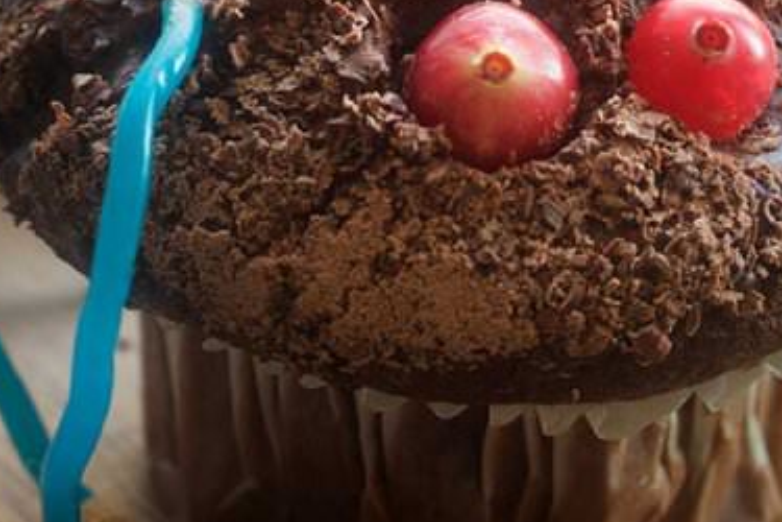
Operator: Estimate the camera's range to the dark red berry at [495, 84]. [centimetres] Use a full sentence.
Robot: The dark red berry at [495, 84] has a depth from the camera of 22.0 cm.
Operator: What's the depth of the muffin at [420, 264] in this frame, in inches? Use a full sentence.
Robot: The muffin at [420, 264] lies at roughly 8.7 in from the camera.
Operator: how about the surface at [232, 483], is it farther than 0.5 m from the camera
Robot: nope
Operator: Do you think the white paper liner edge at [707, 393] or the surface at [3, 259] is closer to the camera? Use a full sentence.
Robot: From the camera's viewpoint, the closer of the white paper liner edge at [707, 393] and the surface at [3, 259] is the white paper liner edge at [707, 393].
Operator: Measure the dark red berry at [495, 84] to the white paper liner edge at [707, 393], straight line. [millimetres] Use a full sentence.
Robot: The distance separating the dark red berry at [495, 84] and the white paper liner edge at [707, 393] is roughly 35 mm.
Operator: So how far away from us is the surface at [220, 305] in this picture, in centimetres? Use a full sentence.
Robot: From where the picture was taken, the surface at [220, 305] is about 22.6 cm away.
